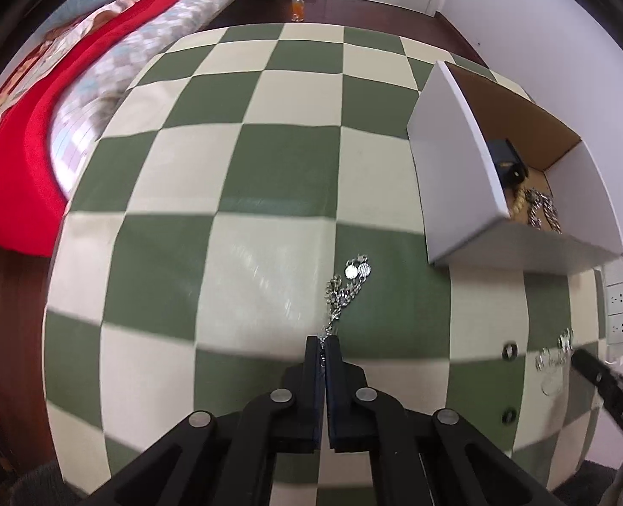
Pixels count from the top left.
depth of the surface at [356, 495]
Use mm. A rough figure will do. -> 106 mm.
Is the separation between the surface at [511, 149] and the camera under 300 mm? (Y/N) -> Y.
Relative to the camera, is the surface at [211, 88] nearer than the surface at [211, 299]? (Y/N) -> N.
